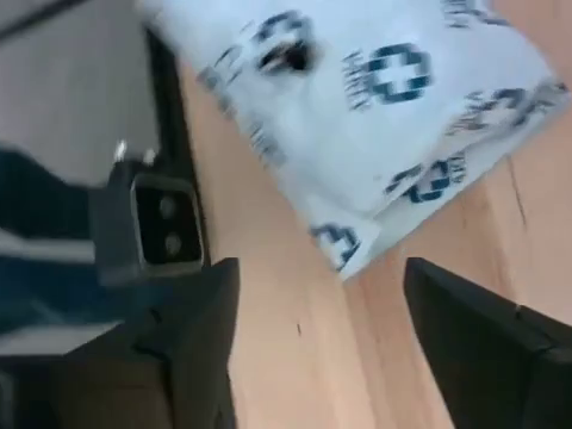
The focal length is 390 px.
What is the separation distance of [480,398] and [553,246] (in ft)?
0.338

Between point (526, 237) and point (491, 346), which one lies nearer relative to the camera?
point (491, 346)

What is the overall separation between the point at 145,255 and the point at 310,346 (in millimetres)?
82

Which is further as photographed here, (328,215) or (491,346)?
(328,215)

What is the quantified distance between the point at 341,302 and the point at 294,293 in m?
0.023

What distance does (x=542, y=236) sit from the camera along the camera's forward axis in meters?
0.149

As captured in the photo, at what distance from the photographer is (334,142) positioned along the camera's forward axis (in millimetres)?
143

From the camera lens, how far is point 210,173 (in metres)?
0.208

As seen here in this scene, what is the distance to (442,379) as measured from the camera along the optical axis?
0.285ft

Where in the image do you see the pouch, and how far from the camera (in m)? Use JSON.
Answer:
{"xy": [356, 107], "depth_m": 0.140}

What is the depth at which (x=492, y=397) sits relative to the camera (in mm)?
69

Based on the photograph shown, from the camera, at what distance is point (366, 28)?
5.62 inches

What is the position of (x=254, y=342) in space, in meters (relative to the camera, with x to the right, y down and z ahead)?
(-0.015, 0.061, 0.186)

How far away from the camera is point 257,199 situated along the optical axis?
0.198 m

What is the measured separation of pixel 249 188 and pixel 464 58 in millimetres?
112

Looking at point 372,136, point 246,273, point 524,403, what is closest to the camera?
point 524,403

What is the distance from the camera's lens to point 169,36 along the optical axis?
16.5cm

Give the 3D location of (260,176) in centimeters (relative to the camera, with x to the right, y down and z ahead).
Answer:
(-1.3, -1.9, 19.8)
